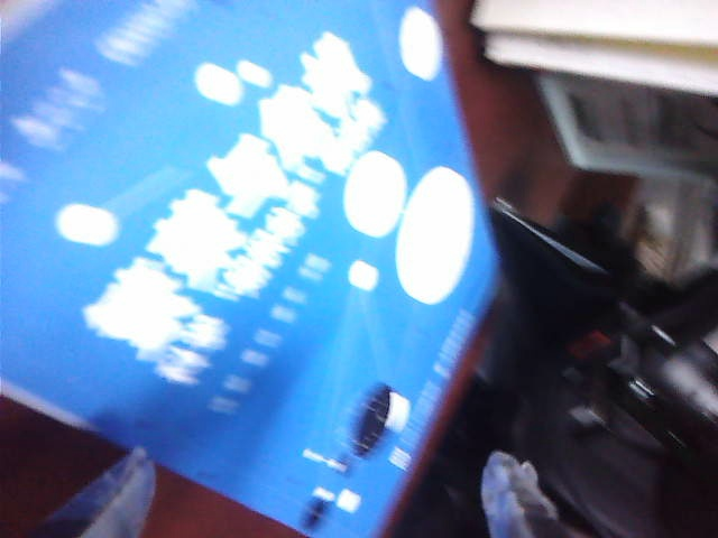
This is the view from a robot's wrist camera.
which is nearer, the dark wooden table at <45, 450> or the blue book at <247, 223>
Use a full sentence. The nearer to the camera, of the dark wooden table at <45, 450> and the blue book at <247, 223>, is the dark wooden table.
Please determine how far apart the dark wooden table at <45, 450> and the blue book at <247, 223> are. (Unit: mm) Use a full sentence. The straight-line distance between the dark wooden table at <45, 450> and the blue book at <247, 223> is 68 millimetres.
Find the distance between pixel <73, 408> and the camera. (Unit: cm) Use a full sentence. From the lens, pixel <73, 408> is about 10.9 centimetres away.
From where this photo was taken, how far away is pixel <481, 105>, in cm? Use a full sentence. The z-distance from the camera to pixel <481, 105> is 26.8 centimetres.
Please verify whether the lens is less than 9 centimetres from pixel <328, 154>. Nope
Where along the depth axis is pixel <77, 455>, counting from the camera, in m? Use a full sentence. Pixel <77, 455> appears at a camera distance of 0.117 metres.
